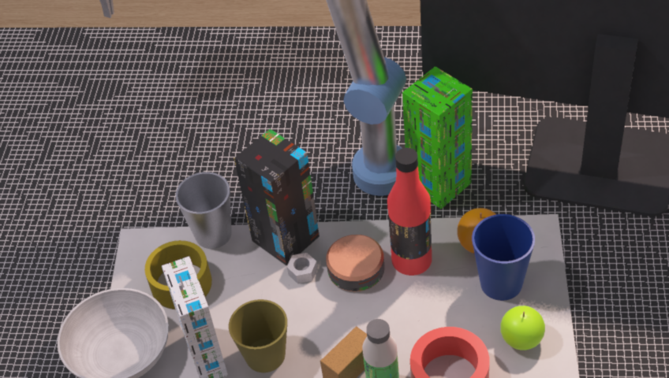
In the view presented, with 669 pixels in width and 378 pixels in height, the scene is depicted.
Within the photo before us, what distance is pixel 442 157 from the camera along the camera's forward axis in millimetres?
1722

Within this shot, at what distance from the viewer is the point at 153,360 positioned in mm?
1607

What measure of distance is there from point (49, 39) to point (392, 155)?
0.731m

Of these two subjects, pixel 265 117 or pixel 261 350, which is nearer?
pixel 261 350

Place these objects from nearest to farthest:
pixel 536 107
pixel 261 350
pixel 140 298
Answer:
pixel 261 350 < pixel 140 298 < pixel 536 107

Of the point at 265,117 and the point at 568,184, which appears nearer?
the point at 568,184

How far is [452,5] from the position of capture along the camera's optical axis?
65.56 inches

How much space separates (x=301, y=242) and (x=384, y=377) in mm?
290

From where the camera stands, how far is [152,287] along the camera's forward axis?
1.704 metres

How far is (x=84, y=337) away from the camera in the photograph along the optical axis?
168.5 cm

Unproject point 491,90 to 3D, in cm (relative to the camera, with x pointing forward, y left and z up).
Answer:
(177.2, -23.6, 14.8)

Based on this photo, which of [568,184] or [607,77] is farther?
[568,184]

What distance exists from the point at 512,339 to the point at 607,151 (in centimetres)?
35.1

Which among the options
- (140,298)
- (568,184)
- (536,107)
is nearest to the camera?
(140,298)

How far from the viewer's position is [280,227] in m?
1.690

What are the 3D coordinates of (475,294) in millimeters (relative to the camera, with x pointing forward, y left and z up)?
(1697, -204, -153)

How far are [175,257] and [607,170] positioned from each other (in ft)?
2.197

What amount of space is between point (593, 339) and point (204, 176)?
614 mm

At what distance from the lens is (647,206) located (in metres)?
1.766

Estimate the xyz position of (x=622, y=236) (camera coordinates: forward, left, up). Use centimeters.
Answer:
(174.6, -42.9, -7.1)

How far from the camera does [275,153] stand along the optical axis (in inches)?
64.80

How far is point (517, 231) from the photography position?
5.441 ft

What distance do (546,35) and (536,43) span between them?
22 mm
